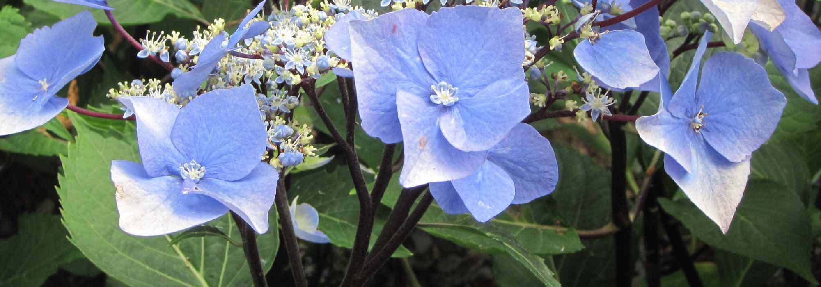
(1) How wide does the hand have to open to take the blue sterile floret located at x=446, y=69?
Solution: The real-world width of the blue sterile floret located at x=446, y=69 is close to 1.8 inches.
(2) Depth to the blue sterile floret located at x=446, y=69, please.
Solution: The distance between the lens and the blue sterile floret located at x=446, y=69 is 10.4 inches.
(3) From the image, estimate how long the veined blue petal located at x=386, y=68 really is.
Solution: Along its longest axis, the veined blue petal located at x=386, y=68 measures 1.2 inches.
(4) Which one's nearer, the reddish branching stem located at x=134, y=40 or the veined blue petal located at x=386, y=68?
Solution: Looking at the reddish branching stem located at x=134, y=40 and the veined blue petal located at x=386, y=68, what sits nearer the lens is the veined blue petal.
